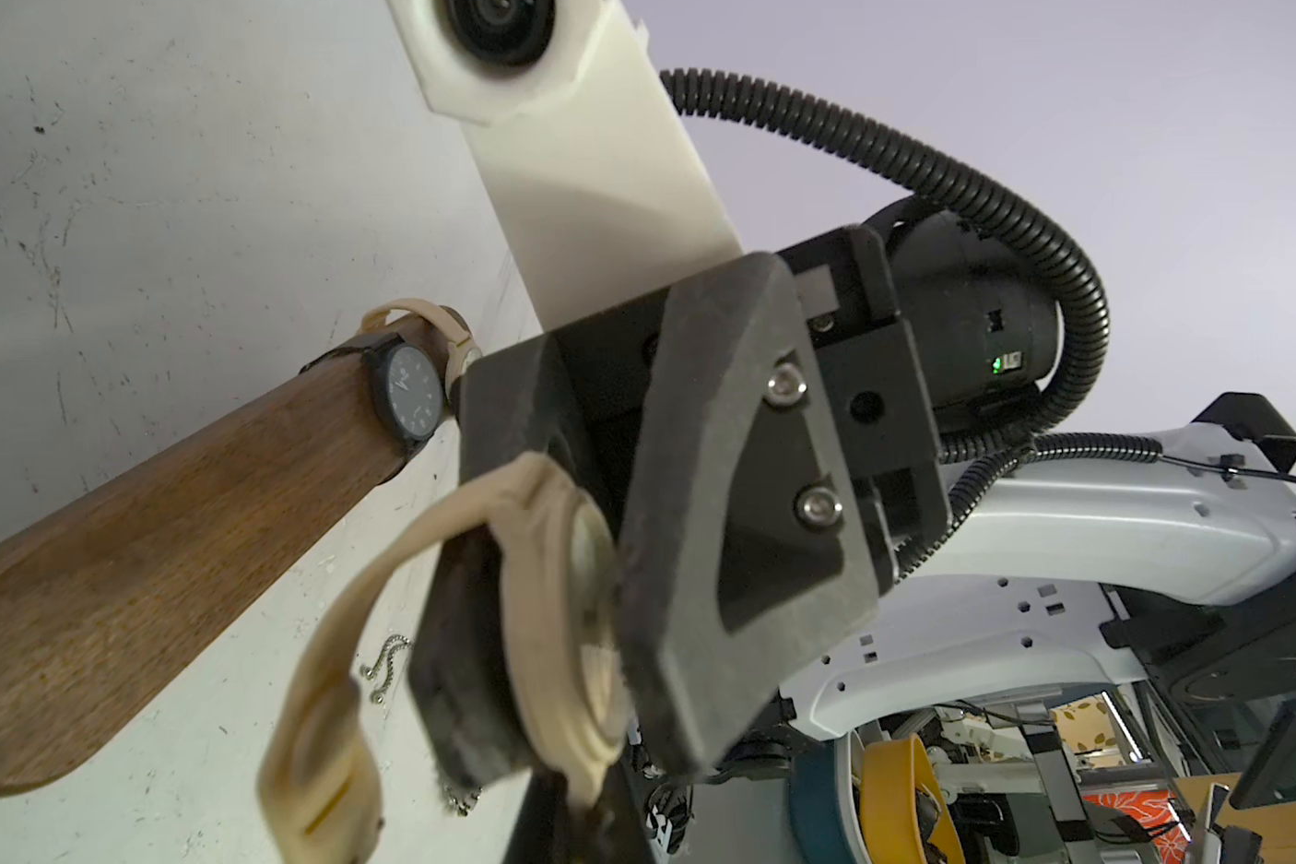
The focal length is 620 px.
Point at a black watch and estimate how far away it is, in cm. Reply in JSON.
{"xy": [407, 387], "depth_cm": 26.9}
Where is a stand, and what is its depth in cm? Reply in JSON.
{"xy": [126, 581], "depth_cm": 15.9}
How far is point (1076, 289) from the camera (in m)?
0.154
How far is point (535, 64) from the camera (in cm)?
11.4
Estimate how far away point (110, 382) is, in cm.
25.3
